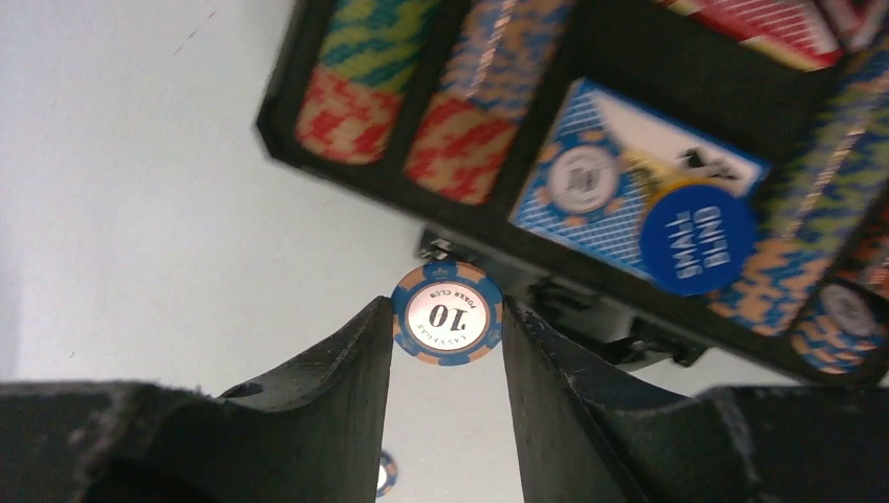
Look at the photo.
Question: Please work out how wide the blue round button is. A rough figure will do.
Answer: about 0.05 m

